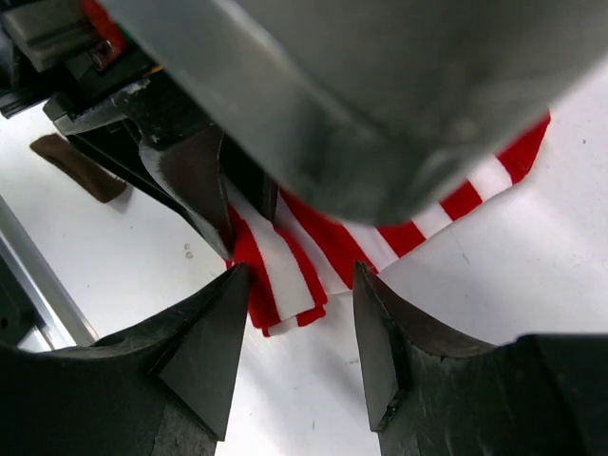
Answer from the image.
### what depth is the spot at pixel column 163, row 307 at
21.5 cm

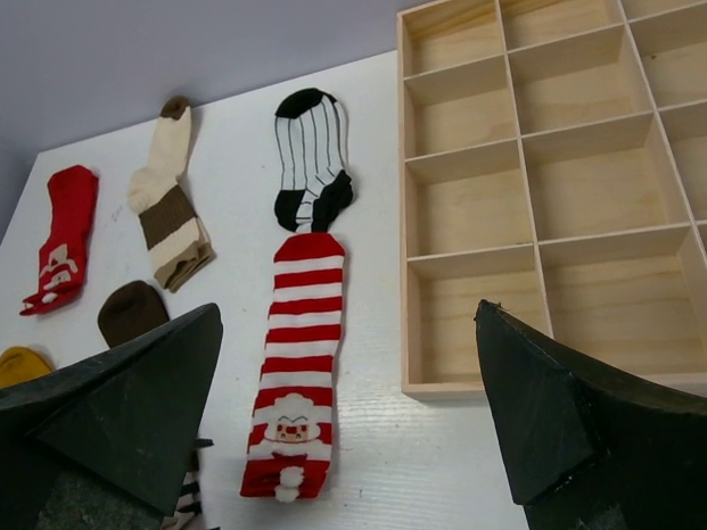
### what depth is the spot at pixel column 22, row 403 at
7.1 cm

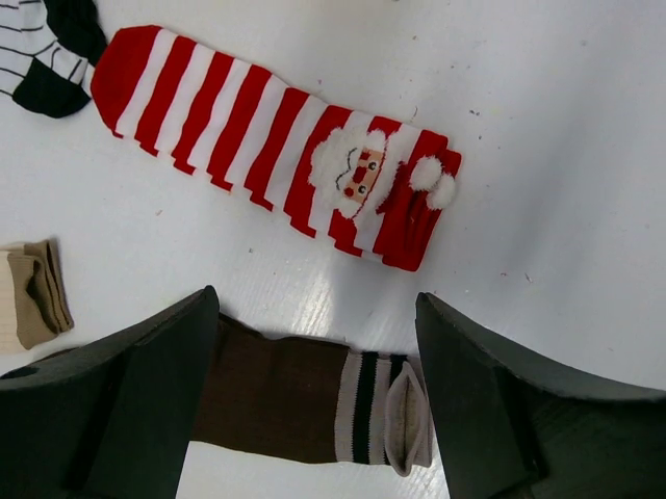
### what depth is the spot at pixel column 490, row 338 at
9.9 cm

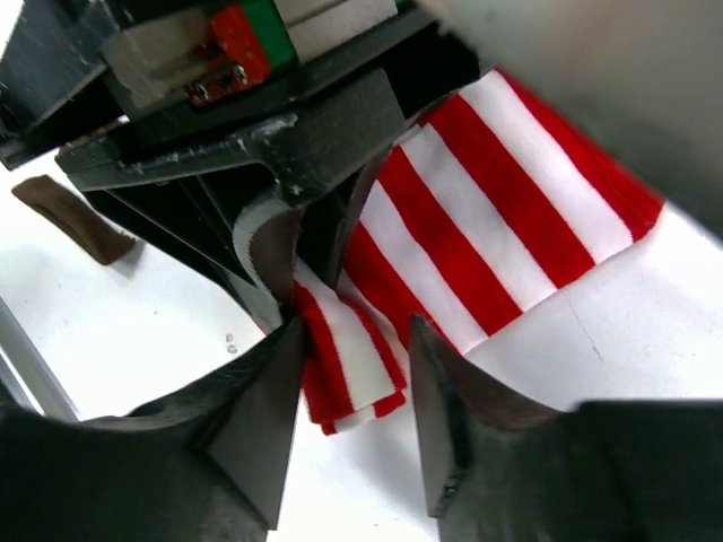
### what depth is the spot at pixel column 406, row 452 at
17.2 cm

